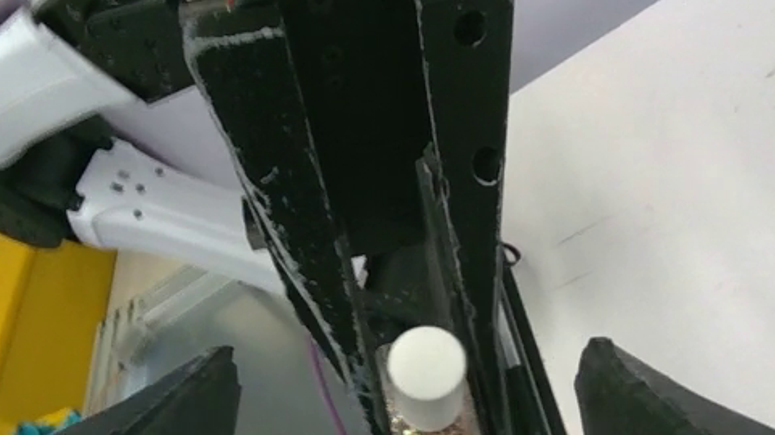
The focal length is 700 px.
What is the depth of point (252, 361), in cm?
73.5
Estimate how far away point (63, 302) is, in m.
2.440
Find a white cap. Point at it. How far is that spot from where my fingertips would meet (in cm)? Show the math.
Where the fingertips would meet: pixel (409, 356), depth ≈ 14.9 cm
White cap: pixel (426, 363), depth ≈ 13.9 cm
Forward = object depth - fingertip depth = 13.9 - 14.9 = -1.0 cm
Right of the fingertips ≈ 0.3 cm
Down from the fingertips ≈ 0.0 cm
Total distance = √(forward² + right² + down²) = √((-1.0)² + 0.3² + 0.0²) = 1.0 cm
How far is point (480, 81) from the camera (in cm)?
15.7
